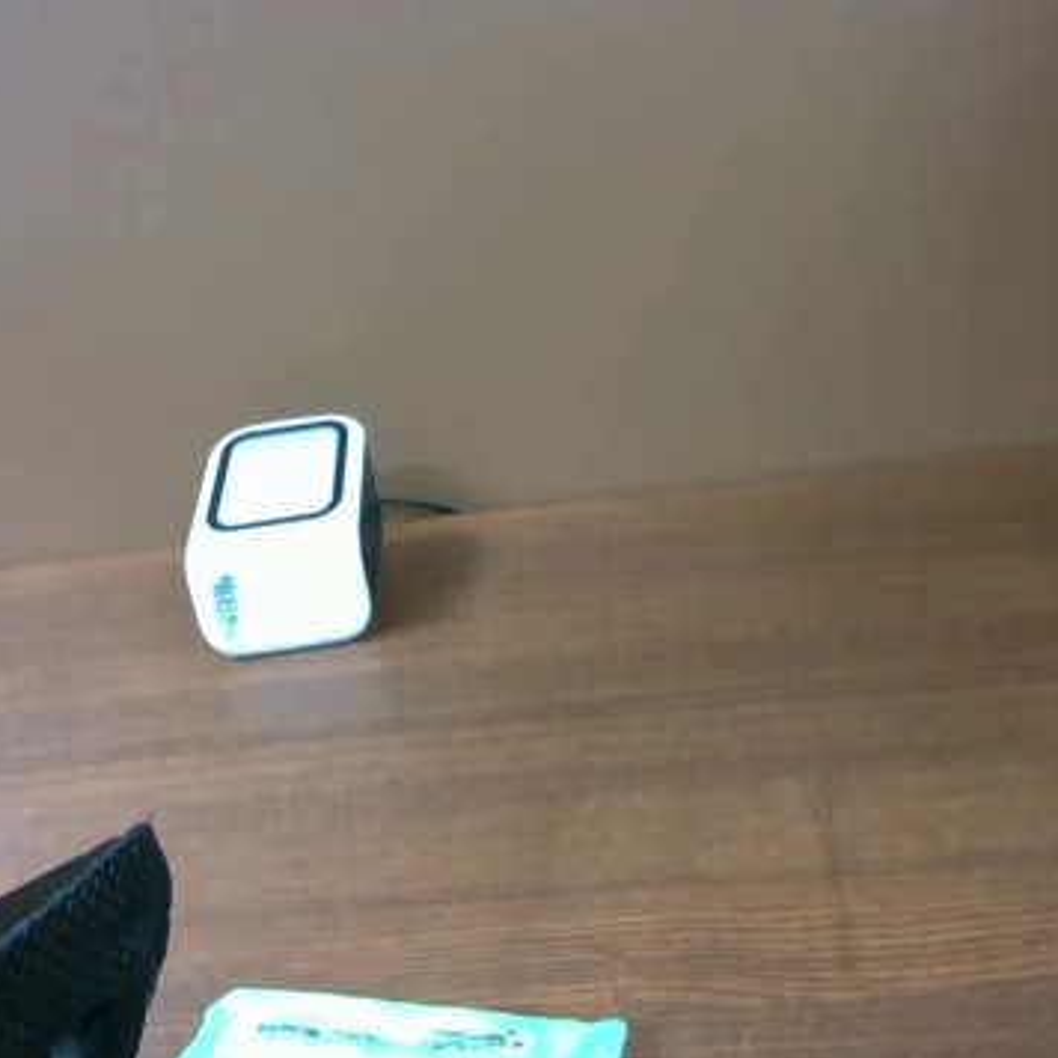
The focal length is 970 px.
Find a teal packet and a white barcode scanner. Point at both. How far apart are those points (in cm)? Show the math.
Teal packet: at (268, 1026), depth ≈ 26.9 cm
White barcode scanner: at (289, 518), depth ≈ 49.4 cm
Difference across the image ≈ 16.3 cm
Depth difference = 49.4 - 26.9 = 22.5 cm
Total distance = sqrt(difference across the image^2 + depth difference^2) = sqrt(16.3^2 + 22.5^2) = 27.8 cm
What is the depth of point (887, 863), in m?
0.330
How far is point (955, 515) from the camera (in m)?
0.553
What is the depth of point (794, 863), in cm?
33.4
